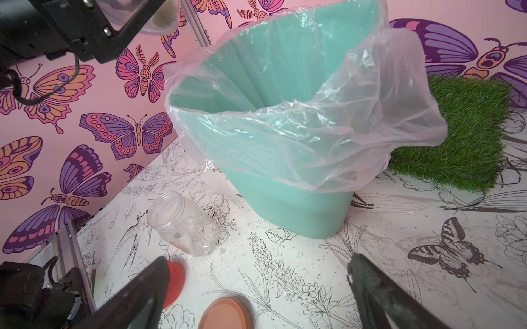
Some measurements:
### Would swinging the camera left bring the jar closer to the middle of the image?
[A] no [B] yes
[B] yes

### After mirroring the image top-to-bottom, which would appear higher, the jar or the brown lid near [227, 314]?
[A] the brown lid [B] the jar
[A] the brown lid

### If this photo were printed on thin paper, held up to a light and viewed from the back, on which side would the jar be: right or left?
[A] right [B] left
[A] right

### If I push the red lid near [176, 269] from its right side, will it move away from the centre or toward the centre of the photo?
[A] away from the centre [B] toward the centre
[A] away from the centre

